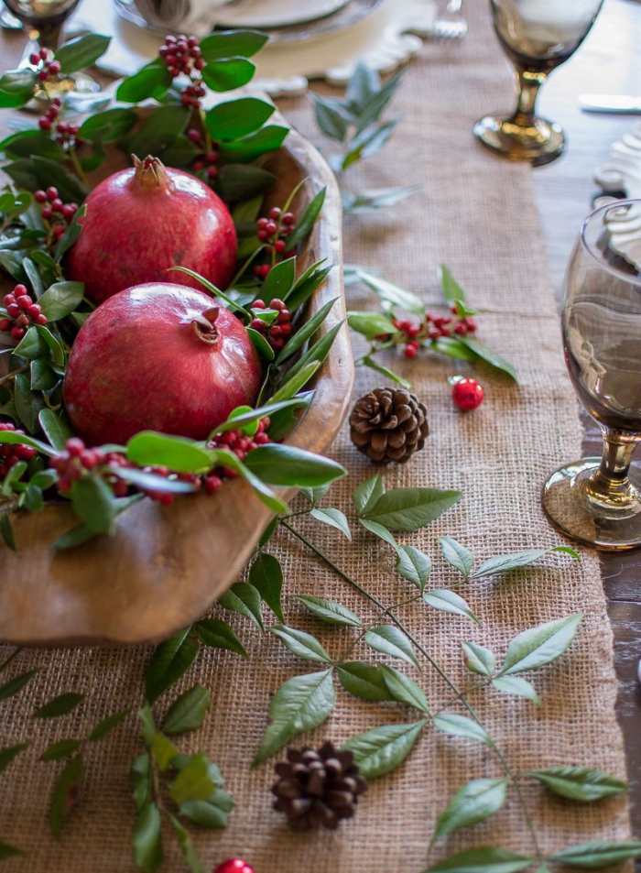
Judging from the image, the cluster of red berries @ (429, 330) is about 5.9cm long.
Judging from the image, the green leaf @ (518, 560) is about 5.0cm long.
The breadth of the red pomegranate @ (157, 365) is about 8.7cm.
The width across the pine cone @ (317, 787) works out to 3.8cm.
